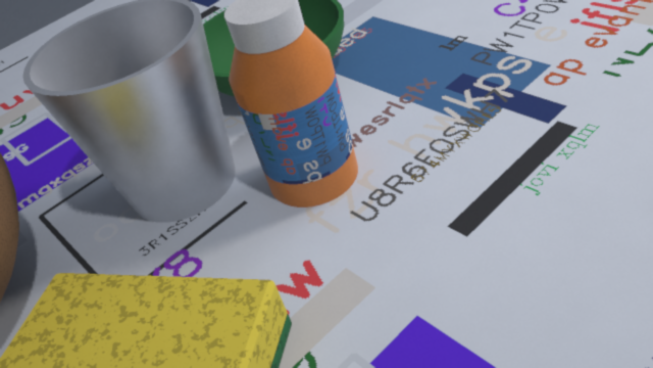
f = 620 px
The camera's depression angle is 40°.
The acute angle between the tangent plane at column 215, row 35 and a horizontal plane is 70°.
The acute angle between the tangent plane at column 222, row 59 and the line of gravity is 43°.
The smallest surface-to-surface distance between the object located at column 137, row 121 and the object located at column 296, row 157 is 1 centimetre.
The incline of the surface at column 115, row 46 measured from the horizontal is 82°.
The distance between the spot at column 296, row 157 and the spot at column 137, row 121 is 7 centimetres.
